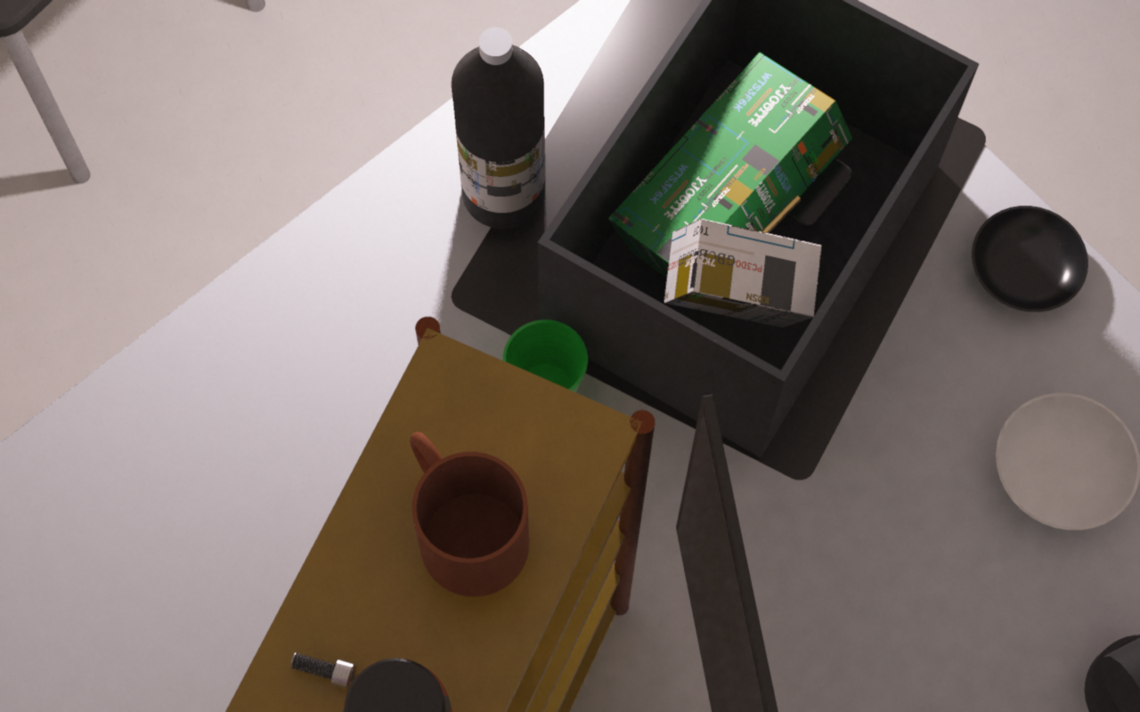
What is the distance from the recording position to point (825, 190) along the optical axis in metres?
1.999

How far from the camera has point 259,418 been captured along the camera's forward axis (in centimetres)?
202.1

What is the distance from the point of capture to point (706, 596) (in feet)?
5.484

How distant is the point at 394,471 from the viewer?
4.685ft

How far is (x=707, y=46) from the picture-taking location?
2.038m

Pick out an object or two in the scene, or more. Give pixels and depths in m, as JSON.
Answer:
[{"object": "cup", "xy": [549, 352], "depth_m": 2.020}, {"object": "bolt", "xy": [326, 669], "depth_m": 1.363}]

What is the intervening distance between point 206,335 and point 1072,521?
886 millimetres

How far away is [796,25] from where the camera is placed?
2.029 m

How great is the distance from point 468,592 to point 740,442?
66.9 centimetres

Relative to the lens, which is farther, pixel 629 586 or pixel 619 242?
pixel 619 242

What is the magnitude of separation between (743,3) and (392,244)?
0.437 metres

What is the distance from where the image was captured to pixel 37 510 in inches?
78.15

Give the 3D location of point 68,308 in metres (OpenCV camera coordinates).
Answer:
(-0.724, -0.069, 2.906)

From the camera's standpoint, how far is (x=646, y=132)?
1986 mm

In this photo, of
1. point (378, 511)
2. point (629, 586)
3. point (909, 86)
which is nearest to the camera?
point (378, 511)

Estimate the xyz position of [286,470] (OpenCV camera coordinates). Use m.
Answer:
(-0.282, 0.114, 2.002)

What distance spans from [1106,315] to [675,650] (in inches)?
22.41

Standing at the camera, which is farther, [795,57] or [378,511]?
[795,57]
